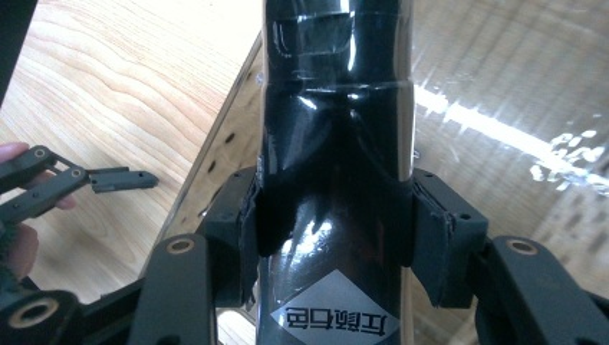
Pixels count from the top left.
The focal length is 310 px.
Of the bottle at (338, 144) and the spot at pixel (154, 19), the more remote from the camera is the spot at pixel (154, 19).
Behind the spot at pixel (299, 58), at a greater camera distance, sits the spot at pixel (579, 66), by 8.0 cm.
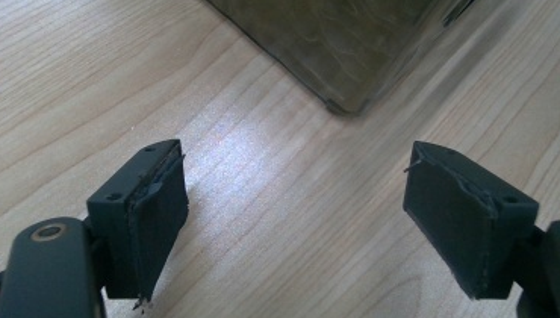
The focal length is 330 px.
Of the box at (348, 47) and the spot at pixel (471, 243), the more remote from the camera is the box at (348, 47).
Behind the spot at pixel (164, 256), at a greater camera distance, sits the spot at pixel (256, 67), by 5.2 cm.
